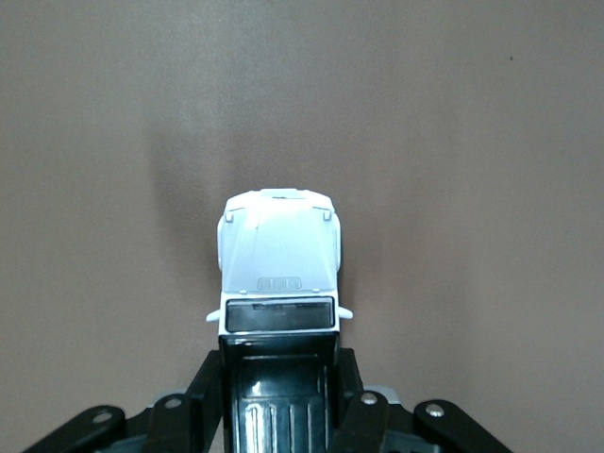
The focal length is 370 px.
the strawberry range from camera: no strawberry in this image
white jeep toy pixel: (x=279, y=268)
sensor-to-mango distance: can't see any mango
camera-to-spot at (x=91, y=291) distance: 17.2 centimetres
